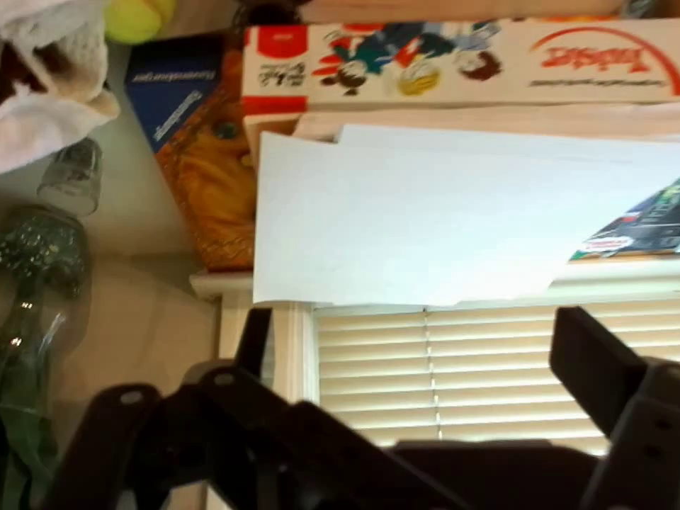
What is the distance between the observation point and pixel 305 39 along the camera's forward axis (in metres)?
0.284

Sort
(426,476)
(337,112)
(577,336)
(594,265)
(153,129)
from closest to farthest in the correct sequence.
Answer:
1. (426,476)
2. (577,336)
3. (337,112)
4. (153,129)
5. (594,265)

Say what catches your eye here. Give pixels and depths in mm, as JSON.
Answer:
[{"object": "flower vase", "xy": [28, 312], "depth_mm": 531}]

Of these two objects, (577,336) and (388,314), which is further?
(388,314)

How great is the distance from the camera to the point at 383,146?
0.285 m

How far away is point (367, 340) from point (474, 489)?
527mm

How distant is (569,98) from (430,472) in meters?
0.249

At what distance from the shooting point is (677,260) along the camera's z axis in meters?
0.613

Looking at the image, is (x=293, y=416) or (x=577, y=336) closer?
(x=293, y=416)

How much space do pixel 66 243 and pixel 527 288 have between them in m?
0.494

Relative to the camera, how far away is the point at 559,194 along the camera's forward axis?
1.142ft

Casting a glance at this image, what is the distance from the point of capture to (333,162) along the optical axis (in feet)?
0.978

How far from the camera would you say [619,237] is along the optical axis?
0.568 m

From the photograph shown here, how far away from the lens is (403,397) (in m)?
0.586

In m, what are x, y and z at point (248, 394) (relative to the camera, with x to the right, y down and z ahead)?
(-0.019, 0.029, 0.109)

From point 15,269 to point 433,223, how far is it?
447 mm

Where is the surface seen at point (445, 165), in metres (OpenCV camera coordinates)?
(0.062, -0.052, 0.307)

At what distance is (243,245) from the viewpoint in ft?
1.850
